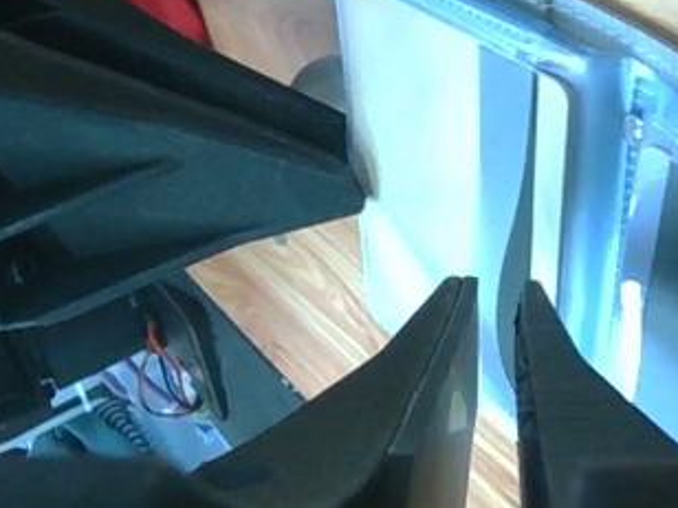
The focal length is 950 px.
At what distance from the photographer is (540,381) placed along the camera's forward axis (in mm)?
99

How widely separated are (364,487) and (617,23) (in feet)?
0.291

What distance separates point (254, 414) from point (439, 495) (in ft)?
1.201

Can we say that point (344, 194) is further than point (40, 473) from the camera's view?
Yes

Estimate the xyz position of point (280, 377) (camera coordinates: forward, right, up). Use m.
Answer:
(0.416, -0.022, -0.051)

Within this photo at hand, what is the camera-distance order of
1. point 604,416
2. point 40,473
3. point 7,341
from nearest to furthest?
point 40,473 < point 604,416 < point 7,341

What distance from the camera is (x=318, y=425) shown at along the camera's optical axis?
92 millimetres

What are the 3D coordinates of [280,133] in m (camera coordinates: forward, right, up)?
(0.194, -0.011, 0.024)

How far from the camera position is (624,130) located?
0.448 ft

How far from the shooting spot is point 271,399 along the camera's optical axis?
0.439 m

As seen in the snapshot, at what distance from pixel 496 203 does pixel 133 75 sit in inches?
3.10

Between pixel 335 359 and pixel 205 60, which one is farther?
pixel 335 359

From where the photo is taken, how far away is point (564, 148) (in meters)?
0.141

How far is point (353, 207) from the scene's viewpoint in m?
0.198

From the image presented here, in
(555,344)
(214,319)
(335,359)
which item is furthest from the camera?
(214,319)

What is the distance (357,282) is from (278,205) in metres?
0.089

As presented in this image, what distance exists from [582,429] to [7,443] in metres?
0.482

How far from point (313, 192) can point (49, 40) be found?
5.7 cm

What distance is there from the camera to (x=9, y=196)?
20.1 cm

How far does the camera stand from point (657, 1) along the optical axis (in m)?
0.126

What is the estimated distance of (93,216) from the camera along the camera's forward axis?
0.681ft

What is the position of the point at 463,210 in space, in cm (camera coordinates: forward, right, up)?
(17.3, 2.3, 0.8)
